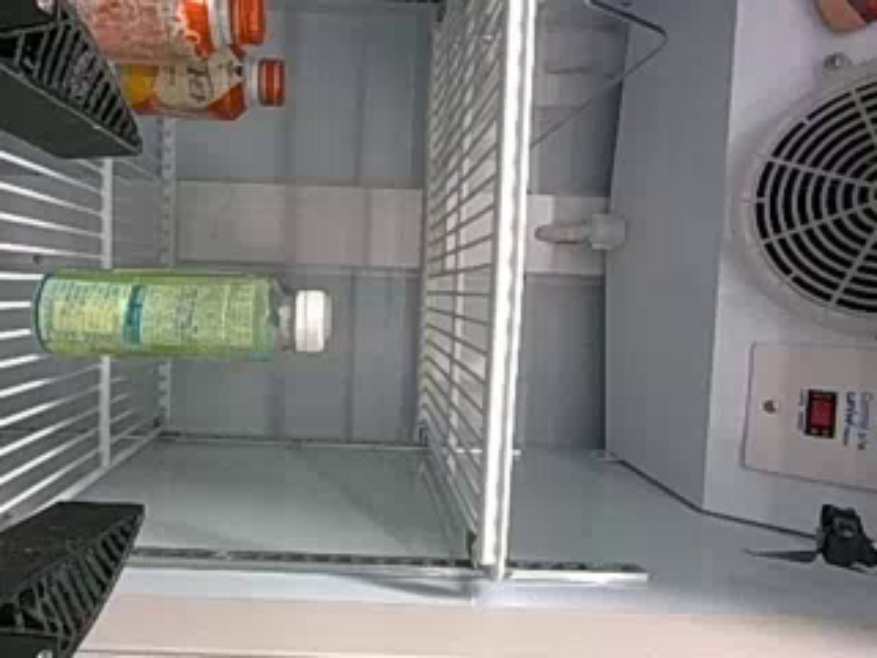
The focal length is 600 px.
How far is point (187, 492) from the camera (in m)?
0.468
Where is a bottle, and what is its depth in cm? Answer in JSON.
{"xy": [168, 313], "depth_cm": 36.7}
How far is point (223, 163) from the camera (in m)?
0.647
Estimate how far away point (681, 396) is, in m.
0.494
